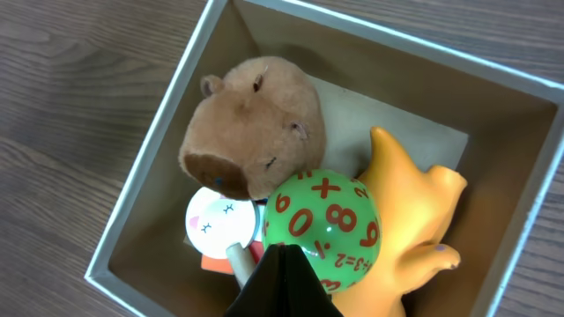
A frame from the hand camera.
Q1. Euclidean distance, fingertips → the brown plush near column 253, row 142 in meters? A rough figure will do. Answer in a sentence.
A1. That's about 0.07m.

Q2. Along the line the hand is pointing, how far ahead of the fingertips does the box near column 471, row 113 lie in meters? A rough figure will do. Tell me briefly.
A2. Something like 0.11m.

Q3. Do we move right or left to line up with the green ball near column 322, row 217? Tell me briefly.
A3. From what I can see, right.

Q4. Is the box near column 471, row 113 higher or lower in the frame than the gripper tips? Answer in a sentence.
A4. In the frame, the box near column 471, row 113 appears higher than the gripper tips.

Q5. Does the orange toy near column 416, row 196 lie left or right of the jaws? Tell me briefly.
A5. Right, that's it.

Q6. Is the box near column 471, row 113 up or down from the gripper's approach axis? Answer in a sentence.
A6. Shift up.

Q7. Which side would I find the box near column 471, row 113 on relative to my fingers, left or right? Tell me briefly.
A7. My answer: right.

